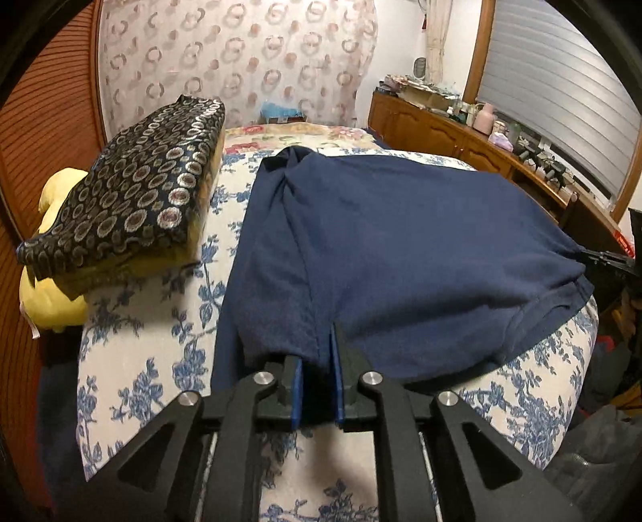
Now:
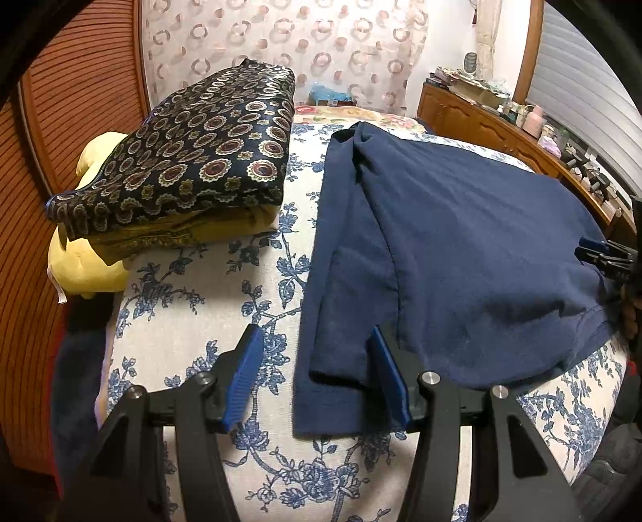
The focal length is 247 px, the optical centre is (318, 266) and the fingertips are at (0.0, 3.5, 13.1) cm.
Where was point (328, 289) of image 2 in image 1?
[238, 310]
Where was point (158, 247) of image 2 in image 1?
[107, 283]
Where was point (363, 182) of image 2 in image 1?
[285, 206]
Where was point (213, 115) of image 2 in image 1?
[141, 164]
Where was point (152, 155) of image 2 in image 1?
[96, 204]
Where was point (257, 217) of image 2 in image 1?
[176, 253]
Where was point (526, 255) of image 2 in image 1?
[456, 253]
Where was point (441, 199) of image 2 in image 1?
[363, 211]
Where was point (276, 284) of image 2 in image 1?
[197, 308]
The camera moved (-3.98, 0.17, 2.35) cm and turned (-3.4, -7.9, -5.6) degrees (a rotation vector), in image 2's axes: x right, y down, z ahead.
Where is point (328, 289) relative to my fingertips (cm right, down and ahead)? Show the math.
In image 1: (238, 310)
Lens distortion: too large to triangulate
Depth ≈ 14.0 cm
Right of the camera = (x - centre x) × depth / focal length = (328 - 318) × 14.0 / 247 = 0.6 cm
Down from the camera = (y - centre y) × depth / focal length = (289 - 266) × 14.0 / 247 = 1.3 cm
Offset = (right, down, depth) - fingertips = (0.6, 1.3, 14.0) - (0.0, 3.5, 13.1) = (0.6, -2.2, 0.9) cm
Between the fingers? no
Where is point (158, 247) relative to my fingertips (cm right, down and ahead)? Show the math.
In image 1: (107, 283)
Lens distortion: too large to triangulate
Depth ≈ 15.8 cm
Right of the camera ≈ -12.1 cm
Down from the camera ≈ -1.4 cm
Offset = (right, down, depth) - fingertips = (-12.1, -1.4, 15.8) - (0.0, 3.5, 13.1) = (-12.1, -4.9, 2.7) cm
Between the fingers? no
